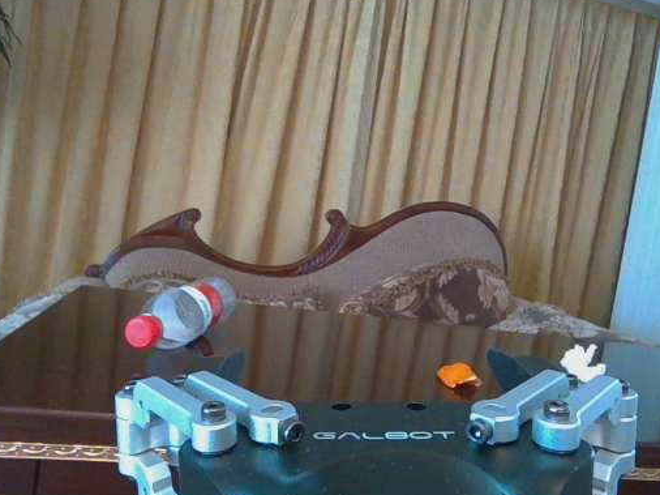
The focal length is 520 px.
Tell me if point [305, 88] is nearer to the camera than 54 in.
no
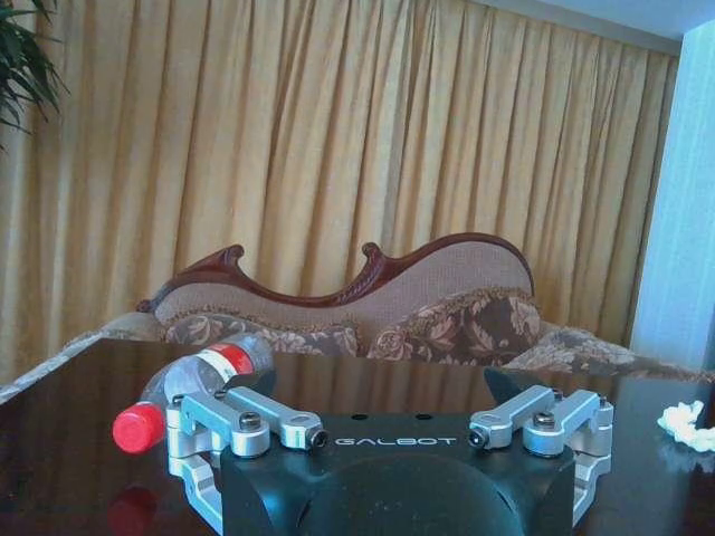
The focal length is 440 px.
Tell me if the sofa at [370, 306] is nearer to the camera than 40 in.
no
